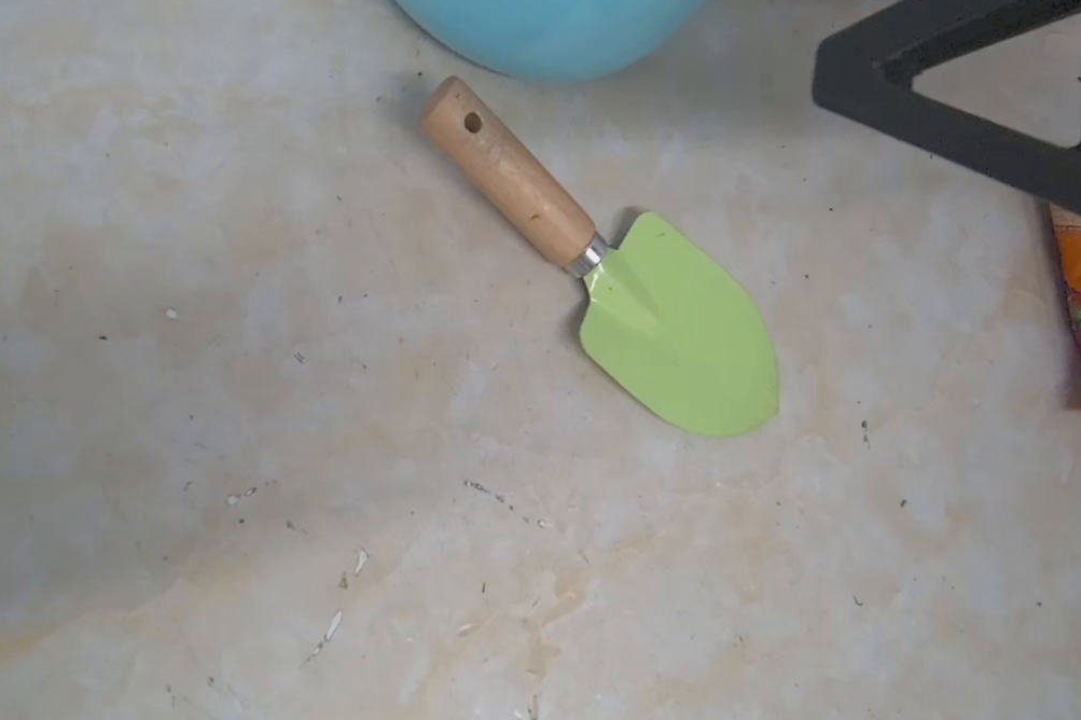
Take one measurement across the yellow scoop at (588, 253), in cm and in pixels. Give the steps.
Real size ≈ 18.7 cm
Opposite edges: (426, 109), (772, 415)
Size in pixels = √((772 - 426)² + (415 - 109)²) = 462 px
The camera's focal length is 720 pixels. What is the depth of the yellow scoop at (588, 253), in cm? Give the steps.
Distance from the camera = focal length · real size / size in pixels = 720 · 18.7 / 462 = 29.1 cm
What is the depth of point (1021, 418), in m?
0.362
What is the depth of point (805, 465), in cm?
31.4
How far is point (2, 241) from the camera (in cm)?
23.5
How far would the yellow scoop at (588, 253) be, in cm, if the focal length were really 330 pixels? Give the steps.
Distance from the camera = focal length · real size / size in pixels = 330 · 18.7 / 462 = 13.4 cm
